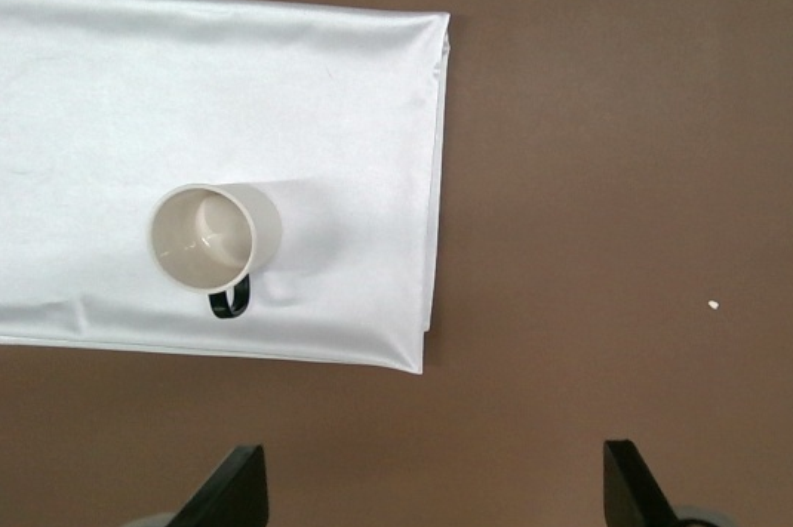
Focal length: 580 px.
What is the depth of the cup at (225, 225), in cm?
52.3
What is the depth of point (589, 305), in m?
0.585
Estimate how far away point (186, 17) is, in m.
0.535
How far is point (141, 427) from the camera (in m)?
0.601
